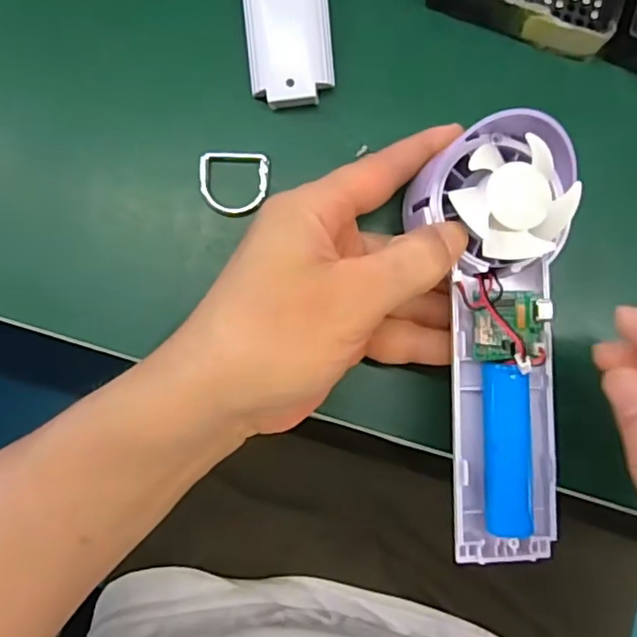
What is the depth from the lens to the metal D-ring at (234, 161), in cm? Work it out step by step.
Opposite edges: (198, 184), (270, 184)
Actual span across the view: about 3.5 cm
Apparent span = 270 - 198 = 72 px
Focal length: about 600 px
Depth = focal length * actual span / apparent span = 600 * 3.5 / 72 = 29.2 cm
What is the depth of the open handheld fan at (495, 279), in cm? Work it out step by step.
Opposite edges: (492, 115), (492, 565)
Actual span across the view: about 17.9 cm
Apparent span = 565 - 115 = 450 px
Depth = focal length * actual span / apparent span = 600 * 17.9 / 450 = 23.9 cm
